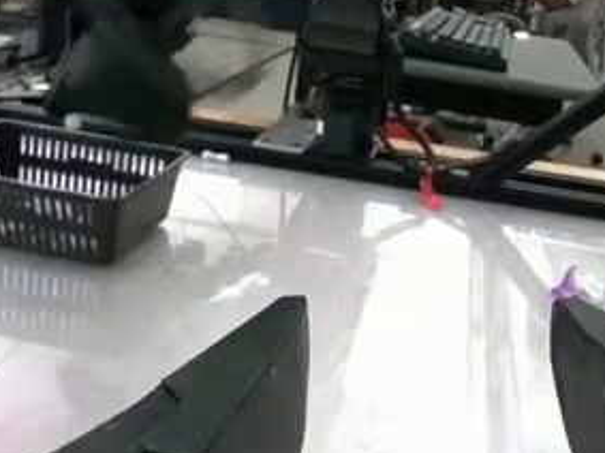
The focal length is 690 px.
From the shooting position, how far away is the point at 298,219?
0.556 m

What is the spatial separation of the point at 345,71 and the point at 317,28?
0.045m

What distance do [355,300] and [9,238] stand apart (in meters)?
0.224

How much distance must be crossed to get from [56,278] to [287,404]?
0.380 m

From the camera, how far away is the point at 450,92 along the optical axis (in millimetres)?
929

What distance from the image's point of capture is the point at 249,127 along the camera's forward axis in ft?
2.397

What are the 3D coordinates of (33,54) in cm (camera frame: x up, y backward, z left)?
(103.4, -427.9, 160.0)

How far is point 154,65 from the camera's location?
352mm

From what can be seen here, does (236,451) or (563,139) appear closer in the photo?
(236,451)

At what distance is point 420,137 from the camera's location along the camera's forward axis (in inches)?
27.36

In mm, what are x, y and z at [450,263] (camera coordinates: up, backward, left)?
(-27, -504, -109)

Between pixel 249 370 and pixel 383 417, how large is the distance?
273mm

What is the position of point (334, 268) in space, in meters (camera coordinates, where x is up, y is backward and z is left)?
(-0.029, -0.481, -0.023)

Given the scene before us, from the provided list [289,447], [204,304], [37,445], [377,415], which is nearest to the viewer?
[289,447]

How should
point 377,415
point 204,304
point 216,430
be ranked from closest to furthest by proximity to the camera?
point 216,430 < point 377,415 < point 204,304

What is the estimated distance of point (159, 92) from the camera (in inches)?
13.87

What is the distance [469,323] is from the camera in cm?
42.6

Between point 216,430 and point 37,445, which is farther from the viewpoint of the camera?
point 37,445

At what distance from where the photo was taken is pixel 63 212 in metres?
0.438

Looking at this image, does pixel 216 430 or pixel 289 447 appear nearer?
pixel 216 430

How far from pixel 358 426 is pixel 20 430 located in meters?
0.149

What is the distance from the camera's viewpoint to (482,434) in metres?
0.330

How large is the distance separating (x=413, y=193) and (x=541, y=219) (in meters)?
0.118
